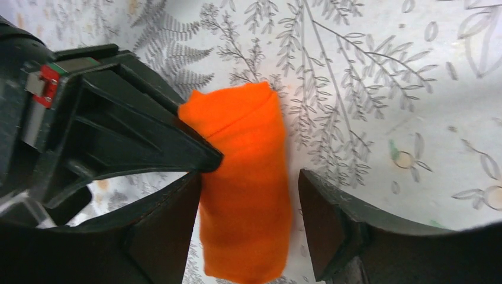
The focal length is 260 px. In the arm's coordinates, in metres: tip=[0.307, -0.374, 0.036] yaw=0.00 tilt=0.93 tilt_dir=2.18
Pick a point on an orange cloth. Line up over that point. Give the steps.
Orange cloth: pixel (234, 115)
Spot straight below the gripper: (248, 176)
Error right in the picture: about -0.001 m
Error up in the picture: about 0.036 m
Picture right, in the arm's axes = (cos(yaw), sin(yaw)) = (cos(0.00), sin(0.00)) = (1.000, 0.000)
Picture up, in the arm's axes = (-sin(yaw), cos(yaw)) = (0.000, 1.000)
Move = error right * picture right + error up * picture up = -0.001 * (1.000, 0.000) + 0.036 * (0.000, 1.000) = (-0.001, 0.036) m
Target = tip + move = (0.307, -0.374) + (-0.001, 0.036) = (0.306, -0.338) m
Length of the move = sqrt((-0.001)^2 + 0.036^2) = 0.036 m
Already lined up (within 0.02 m)? 0.036 >= 0.02, so no
